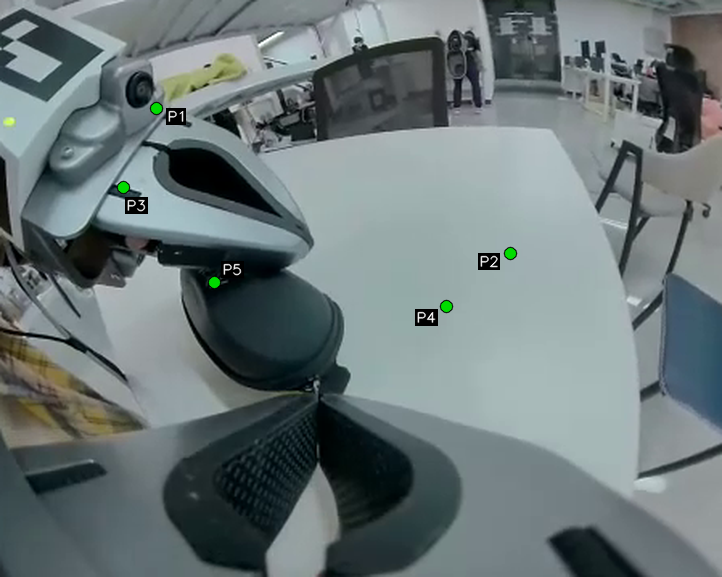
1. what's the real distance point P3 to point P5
About 61 millimetres.
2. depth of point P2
About 176 millimetres.
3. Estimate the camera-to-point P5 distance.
About 106 millimetres.
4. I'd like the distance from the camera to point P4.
About 159 millimetres.
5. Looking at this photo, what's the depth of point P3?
About 66 millimetres.
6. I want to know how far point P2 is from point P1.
About 248 millimetres.
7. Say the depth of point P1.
About 78 millimetres.
